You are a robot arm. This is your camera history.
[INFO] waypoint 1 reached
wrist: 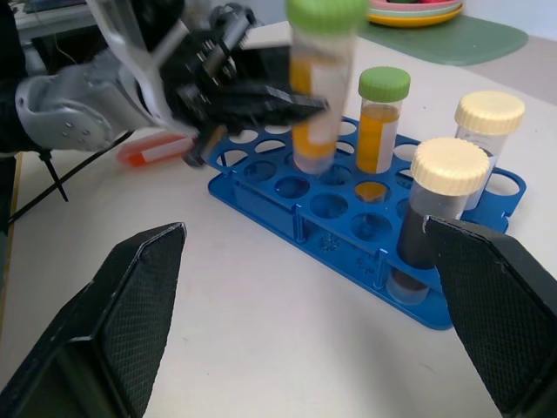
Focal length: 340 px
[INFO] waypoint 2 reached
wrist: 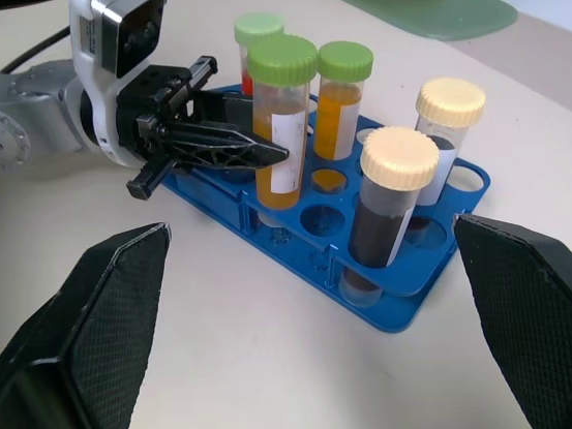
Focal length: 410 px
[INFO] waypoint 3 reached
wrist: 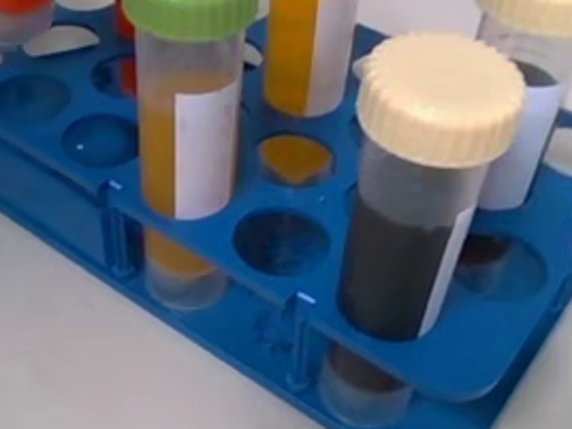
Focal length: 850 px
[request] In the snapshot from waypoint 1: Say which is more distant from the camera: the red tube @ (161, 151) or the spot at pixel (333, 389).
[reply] red tube @ (161, 151)
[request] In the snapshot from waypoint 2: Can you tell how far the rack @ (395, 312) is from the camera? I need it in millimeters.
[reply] 253
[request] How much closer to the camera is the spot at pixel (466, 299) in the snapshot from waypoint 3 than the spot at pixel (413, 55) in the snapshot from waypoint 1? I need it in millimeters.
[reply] 312
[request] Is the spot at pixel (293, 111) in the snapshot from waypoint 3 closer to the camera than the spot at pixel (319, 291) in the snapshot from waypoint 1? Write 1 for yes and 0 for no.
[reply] 0
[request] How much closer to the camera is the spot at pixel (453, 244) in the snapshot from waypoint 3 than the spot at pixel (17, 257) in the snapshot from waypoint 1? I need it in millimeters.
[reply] 95
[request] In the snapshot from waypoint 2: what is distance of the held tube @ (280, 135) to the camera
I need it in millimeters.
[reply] 220
